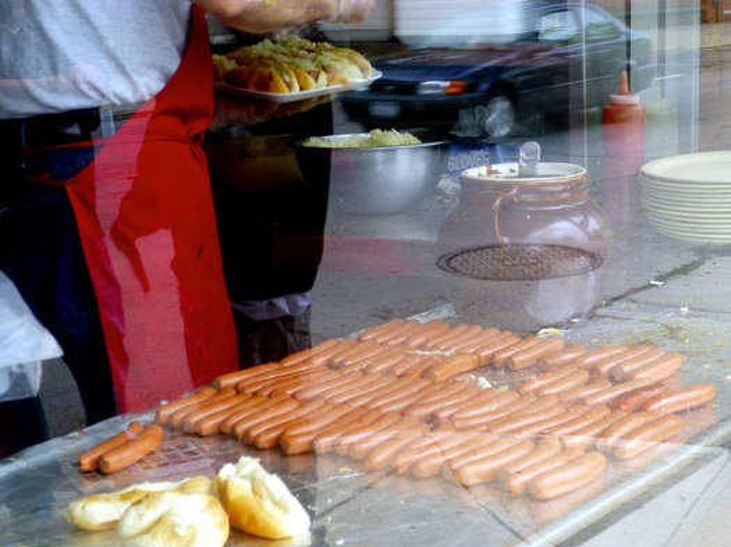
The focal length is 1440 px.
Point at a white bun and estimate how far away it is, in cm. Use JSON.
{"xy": [123, 501], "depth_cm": 157.0}
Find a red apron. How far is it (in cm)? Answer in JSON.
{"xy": [158, 241], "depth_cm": 207.2}
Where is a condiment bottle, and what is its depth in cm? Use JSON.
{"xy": [623, 152], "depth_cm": 265.0}
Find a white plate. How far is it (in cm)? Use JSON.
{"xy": [298, 93], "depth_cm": 210.2}
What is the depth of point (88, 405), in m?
2.101
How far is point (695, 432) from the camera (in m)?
1.684
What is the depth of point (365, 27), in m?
2.037
